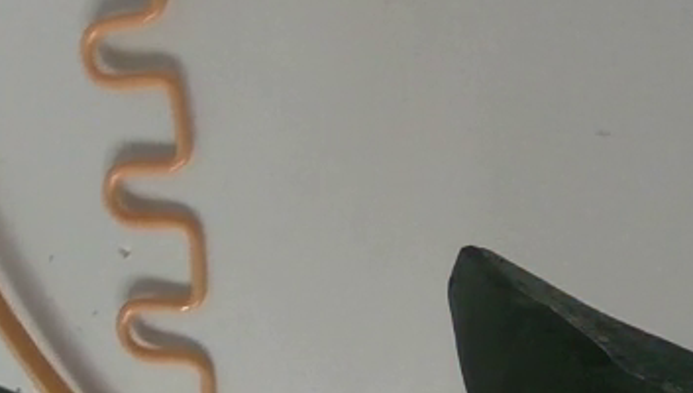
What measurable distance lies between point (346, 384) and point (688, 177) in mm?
114

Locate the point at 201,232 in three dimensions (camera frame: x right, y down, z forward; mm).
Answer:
(-48, 12, 271)

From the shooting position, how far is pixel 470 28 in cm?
23.2

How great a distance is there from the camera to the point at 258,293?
27.0 centimetres

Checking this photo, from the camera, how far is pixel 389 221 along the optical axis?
0.25m

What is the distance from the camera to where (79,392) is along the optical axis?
30.2 centimetres

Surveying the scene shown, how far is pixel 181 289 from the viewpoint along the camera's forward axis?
27.8 centimetres

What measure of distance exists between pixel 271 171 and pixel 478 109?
0.06 m

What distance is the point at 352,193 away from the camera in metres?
0.25

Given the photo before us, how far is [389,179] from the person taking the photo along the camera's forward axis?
24.8cm

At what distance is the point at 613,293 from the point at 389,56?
0.285ft

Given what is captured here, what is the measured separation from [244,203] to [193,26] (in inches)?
2.24

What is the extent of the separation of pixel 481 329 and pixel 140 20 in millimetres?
166

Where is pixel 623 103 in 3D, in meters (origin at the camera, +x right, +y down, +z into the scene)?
(0.068, -0.024, 0.226)

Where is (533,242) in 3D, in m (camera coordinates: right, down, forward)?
(0.049, 0.012, 0.241)

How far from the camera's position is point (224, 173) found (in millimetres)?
263

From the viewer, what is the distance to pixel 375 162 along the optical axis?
24.8cm

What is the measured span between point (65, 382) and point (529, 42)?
7.69 inches
